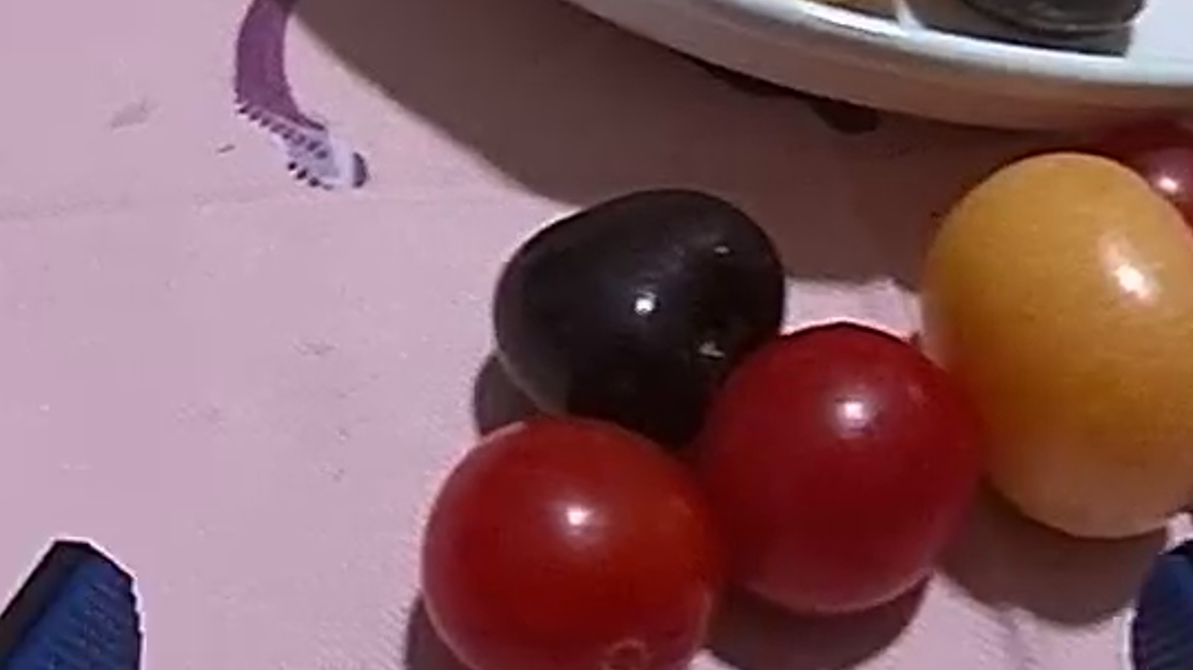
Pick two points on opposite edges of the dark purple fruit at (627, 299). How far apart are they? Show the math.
Actual span ≈ 2.7 cm
Edge pixels: (540, 231), (728, 379)
Apparent span = √((728 − 540)² + (379 − 231)²) = 239 px
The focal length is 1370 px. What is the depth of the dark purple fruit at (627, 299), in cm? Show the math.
Distance = focal length × actual span ÷ apparent span = 1370 × 2.7 ÷ 239 = 15.5 cm
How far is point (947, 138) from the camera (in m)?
0.203
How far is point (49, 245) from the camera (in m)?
0.172
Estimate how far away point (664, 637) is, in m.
0.126
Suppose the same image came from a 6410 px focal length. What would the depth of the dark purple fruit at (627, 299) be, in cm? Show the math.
Distance = focal length × actual span ÷ apparent span = 6410 × 2.7 ÷ 239 = 72.4 cm
